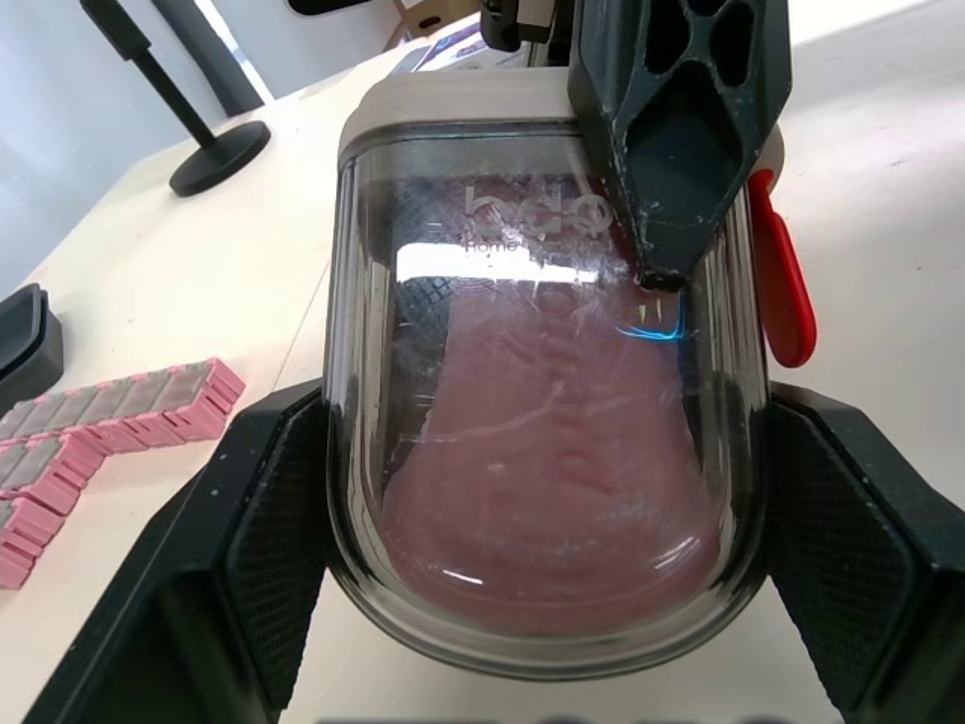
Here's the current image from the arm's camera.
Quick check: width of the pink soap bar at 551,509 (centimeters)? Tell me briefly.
Best guess: 3.9 cm.
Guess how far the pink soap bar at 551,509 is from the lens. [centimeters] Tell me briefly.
7.8 cm or so.
